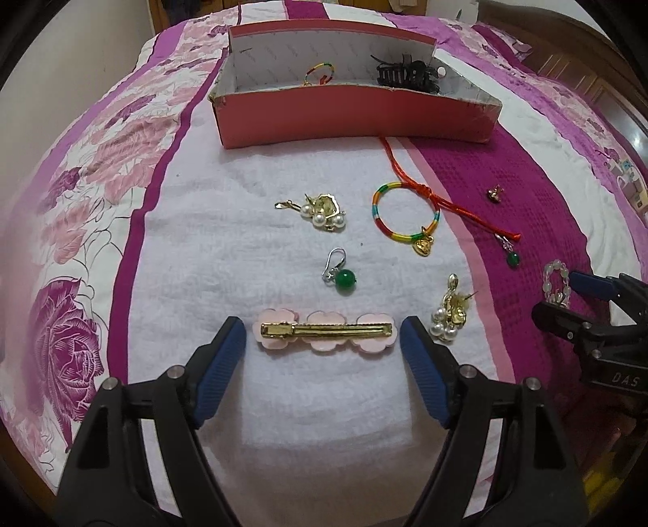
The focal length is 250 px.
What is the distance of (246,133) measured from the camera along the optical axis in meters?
0.163

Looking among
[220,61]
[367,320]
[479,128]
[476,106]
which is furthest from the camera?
[220,61]

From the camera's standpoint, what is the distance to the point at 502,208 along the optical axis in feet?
0.491

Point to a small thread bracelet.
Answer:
[320, 73]

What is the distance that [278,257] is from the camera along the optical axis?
0.412ft

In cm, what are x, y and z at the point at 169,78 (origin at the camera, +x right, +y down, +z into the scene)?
(-27.4, -32.6, 30.0)

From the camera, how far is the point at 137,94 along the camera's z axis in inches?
11.36

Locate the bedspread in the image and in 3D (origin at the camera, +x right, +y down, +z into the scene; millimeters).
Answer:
(227, 211), at (-55, -28, 140)

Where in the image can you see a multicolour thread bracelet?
(405, 213)

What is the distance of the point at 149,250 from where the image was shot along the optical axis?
0.411 feet

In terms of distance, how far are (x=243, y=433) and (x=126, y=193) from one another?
0.190 metres

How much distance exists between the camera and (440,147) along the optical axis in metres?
0.185

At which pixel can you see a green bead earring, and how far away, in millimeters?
[342,276], 117 millimeters

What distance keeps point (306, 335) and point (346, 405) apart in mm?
36

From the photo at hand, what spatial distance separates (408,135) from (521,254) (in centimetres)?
13.5

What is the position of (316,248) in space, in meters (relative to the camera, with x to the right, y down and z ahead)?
(-0.002, -0.005, 0.128)

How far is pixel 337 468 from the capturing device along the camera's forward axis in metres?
0.077

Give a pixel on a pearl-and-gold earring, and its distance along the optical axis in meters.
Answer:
(322, 213), 0.139 meters

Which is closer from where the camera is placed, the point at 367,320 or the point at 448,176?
the point at 367,320

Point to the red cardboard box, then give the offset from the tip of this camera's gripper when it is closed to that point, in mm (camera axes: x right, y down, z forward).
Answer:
(357, 118), offset (29, -142, 37)

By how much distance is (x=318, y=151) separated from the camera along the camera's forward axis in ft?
0.560

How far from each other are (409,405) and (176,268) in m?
0.136

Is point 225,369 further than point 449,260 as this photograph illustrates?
No
